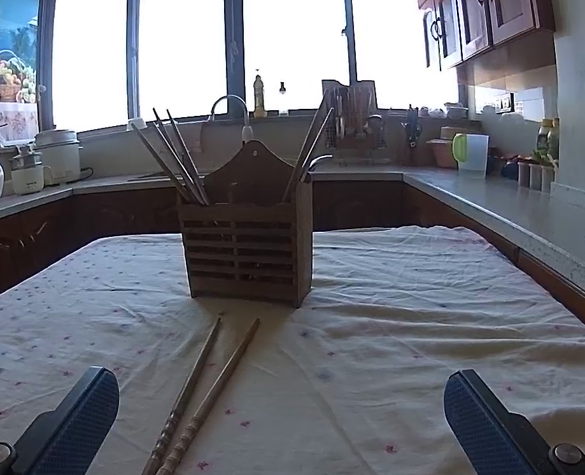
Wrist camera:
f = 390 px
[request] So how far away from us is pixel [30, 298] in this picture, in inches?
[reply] The camera is 18.0in from pixel [30, 298].
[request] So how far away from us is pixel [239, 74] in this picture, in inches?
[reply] The camera is 83.3in from pixel [239, 74].
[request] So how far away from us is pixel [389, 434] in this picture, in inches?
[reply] The camera is 9.0in from pixel [389, 434].
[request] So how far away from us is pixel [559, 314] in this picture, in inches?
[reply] The camera is 14.5in from pixel [559, 314].
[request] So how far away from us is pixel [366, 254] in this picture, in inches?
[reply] The camera is 24.2in from pixel [366, 254].
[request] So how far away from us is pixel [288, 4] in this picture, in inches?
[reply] The camera is 79.4in from pixel [288, 4].
